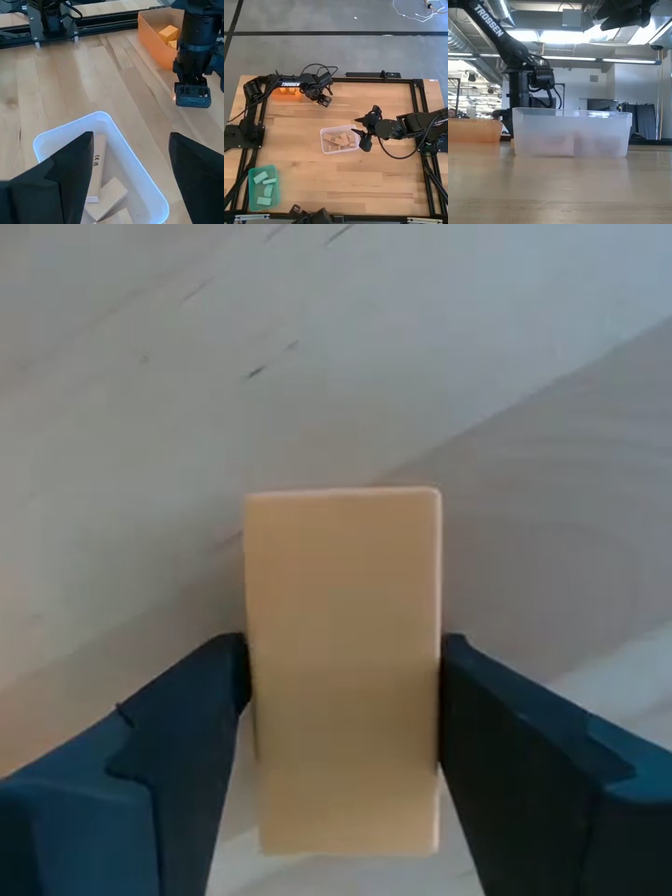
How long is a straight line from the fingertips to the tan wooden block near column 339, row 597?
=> around 2.2 centimetres
